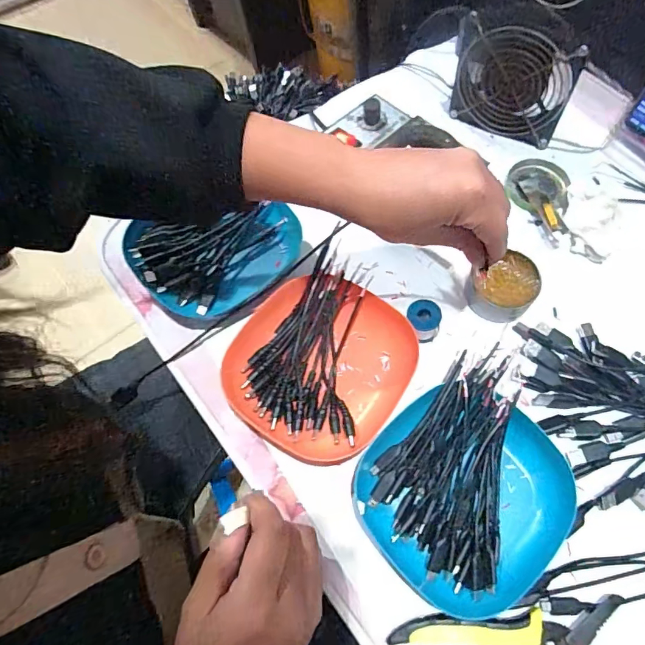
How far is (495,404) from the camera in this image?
32.1 centimetres

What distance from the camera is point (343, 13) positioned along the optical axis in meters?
1.089

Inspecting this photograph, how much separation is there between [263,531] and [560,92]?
474 millimetres

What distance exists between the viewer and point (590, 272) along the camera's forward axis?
15.59 inches

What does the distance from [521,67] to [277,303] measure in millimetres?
333

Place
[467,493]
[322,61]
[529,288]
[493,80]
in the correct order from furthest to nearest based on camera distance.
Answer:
[322,61] > [493,80] > [529,288] > [467,493]

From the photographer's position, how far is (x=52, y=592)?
0.753 ft

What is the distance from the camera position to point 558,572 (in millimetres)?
292

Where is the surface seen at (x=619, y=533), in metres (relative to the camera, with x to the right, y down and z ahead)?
(0.221, 0.158, 0.299)

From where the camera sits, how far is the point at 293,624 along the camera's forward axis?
24.5cm

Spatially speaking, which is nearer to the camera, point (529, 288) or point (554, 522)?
point (554, 522)

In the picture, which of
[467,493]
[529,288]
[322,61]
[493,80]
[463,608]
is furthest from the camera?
[322,61]

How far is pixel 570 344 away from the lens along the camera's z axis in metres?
0.358

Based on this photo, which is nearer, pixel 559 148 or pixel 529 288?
pixel 529 288

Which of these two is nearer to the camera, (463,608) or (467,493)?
(463,608)

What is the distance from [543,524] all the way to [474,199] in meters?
0.228

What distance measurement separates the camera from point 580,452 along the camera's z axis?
0.322m

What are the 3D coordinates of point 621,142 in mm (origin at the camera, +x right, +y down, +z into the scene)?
(331, -200, 448)

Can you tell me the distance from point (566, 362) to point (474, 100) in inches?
11.79

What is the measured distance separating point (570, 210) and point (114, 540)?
1.501 ft

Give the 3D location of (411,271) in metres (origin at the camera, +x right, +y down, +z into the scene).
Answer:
(0.086, -0.049, 0.414)

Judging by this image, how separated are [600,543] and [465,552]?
10.5cm

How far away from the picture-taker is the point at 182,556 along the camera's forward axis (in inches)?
14.76
